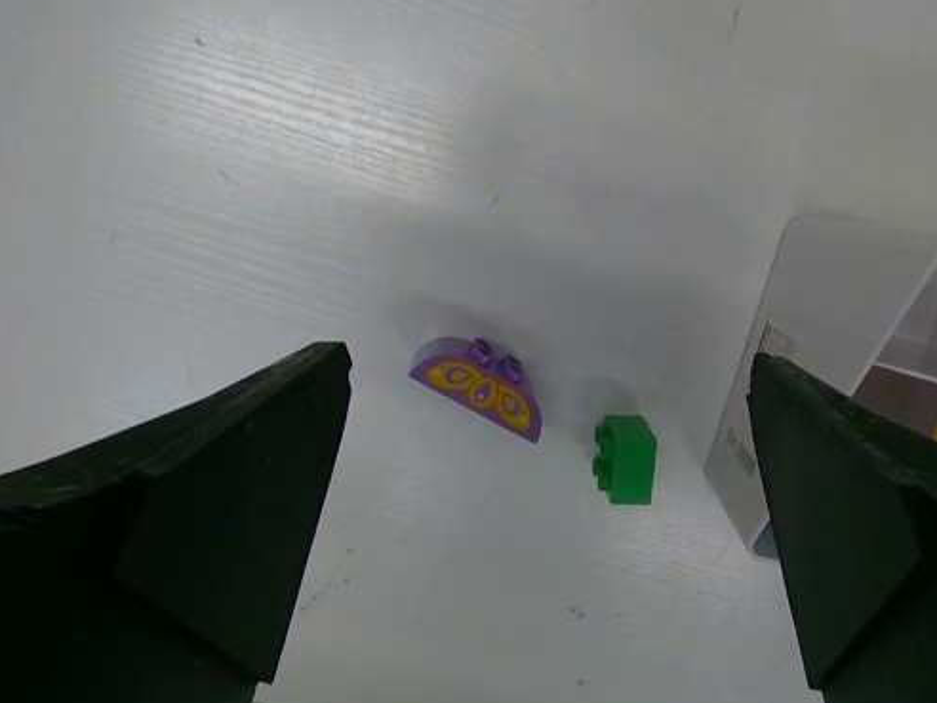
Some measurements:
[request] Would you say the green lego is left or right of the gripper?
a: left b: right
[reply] b
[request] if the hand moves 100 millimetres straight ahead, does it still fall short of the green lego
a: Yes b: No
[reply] b
